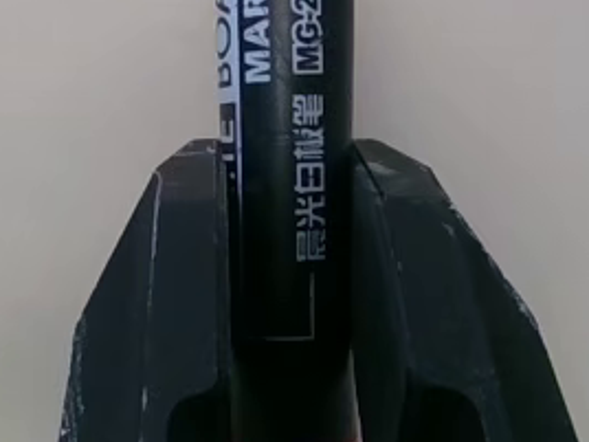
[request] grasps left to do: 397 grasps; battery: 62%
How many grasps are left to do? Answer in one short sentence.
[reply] There are 397 grasps left to do.
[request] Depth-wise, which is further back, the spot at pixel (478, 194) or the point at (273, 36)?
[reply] the spot at pixel (478, 194)
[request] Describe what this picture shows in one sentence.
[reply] A black whiteboard marker with white printing sits upright in the image between two dark gripper fingers, against a plain pale background.
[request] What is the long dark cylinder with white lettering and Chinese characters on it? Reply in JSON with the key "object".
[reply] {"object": "whiteboard marker"}
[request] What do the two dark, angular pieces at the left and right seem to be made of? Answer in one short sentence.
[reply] They seem to be made of hard black plastic with some scuffed edges.
